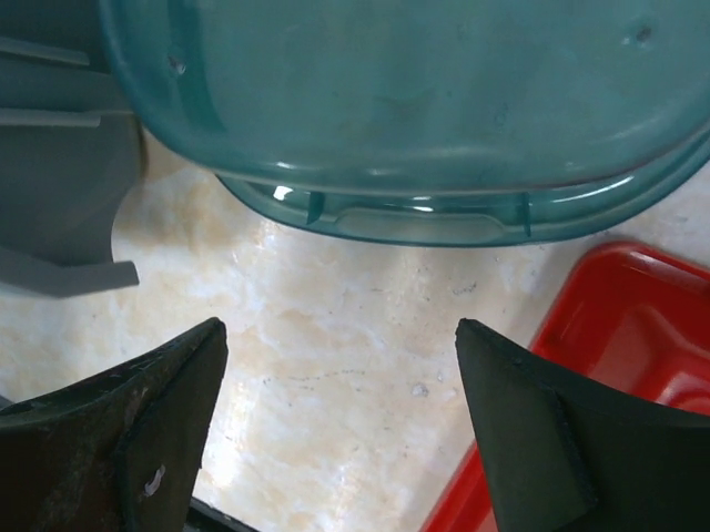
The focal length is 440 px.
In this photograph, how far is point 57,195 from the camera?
0.598 ft

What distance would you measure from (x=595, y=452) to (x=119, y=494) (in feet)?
0.267

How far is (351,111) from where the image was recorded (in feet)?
0.674

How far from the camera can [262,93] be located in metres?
0.216

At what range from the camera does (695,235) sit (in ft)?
0.585

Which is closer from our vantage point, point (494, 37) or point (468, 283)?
point (494, 37)

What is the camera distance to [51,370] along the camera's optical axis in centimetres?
33.1

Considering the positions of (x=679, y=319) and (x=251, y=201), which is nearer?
(x=679, y=319)

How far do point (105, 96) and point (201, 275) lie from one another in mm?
107

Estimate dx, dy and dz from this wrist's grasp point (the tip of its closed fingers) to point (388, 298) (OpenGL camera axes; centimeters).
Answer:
(2.1, 0.5, -7.9)

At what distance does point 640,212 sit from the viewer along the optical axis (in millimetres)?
181

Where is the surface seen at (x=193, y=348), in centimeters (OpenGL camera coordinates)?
(-4.3, -2.1, -11.5)

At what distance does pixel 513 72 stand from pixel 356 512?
267 millimetres

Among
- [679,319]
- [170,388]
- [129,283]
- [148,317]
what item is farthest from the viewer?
[148,317]

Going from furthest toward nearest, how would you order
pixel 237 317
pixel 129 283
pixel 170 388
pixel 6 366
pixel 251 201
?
pixel 6 366 → pixel 237 317 → pixel 251 201 → pixel 129 283 → pixel 170 388

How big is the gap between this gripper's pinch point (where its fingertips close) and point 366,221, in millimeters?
84

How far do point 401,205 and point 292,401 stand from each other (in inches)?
5.51

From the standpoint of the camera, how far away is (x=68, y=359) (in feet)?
1.055

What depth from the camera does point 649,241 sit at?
18.4 centimetres

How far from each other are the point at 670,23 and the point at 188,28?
0.691 ft

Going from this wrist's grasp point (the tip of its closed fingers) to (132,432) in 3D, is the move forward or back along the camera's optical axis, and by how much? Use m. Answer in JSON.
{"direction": "back", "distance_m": 0.067}

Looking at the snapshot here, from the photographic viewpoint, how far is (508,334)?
21.4 centimetres

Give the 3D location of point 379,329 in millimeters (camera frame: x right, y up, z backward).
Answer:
(14, -32, -235)

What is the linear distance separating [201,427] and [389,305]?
12.7cm

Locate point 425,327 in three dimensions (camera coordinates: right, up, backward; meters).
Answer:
(0.037, -0.030, -0.227)

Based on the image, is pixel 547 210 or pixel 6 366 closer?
pixel 547 210

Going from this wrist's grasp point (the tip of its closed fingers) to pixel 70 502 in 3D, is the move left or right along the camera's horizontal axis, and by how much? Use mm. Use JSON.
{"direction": "left", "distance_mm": 39}
